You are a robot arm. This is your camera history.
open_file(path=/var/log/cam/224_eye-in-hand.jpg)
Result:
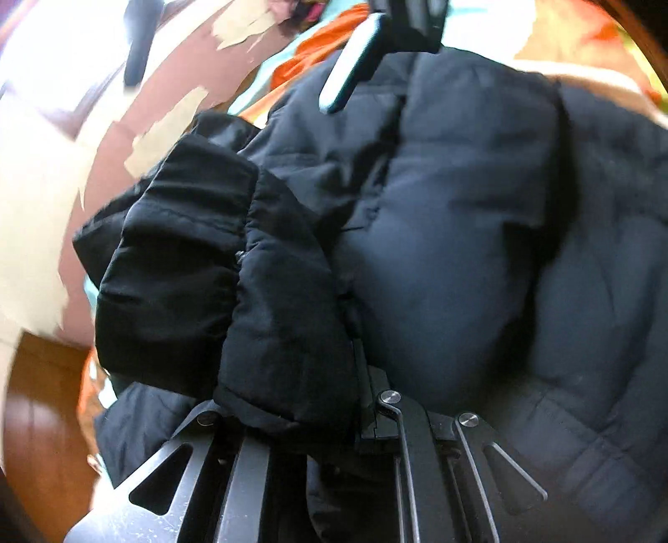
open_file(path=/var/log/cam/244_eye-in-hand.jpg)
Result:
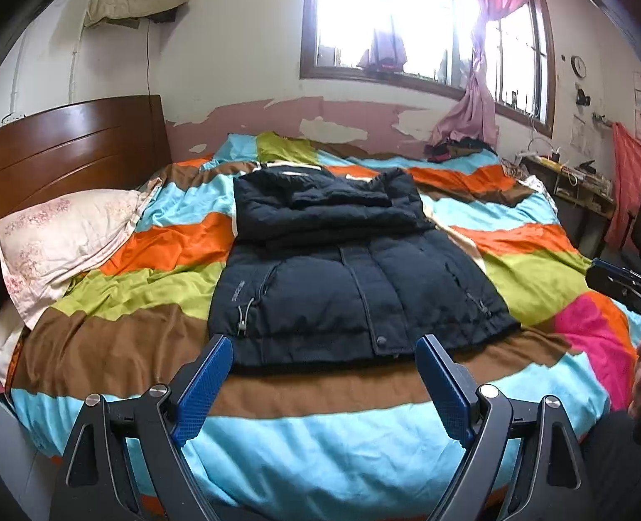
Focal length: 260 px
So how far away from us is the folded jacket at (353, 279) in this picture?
40.6 centimeters

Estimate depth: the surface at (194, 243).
55.4 centimeters

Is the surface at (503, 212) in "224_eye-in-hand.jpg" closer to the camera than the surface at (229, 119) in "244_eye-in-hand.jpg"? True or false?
true

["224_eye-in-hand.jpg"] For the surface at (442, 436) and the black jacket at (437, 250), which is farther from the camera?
the black jacket at (437, 250)

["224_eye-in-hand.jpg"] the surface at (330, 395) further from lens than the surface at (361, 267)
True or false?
false

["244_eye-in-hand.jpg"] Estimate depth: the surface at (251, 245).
55.9 centimeters

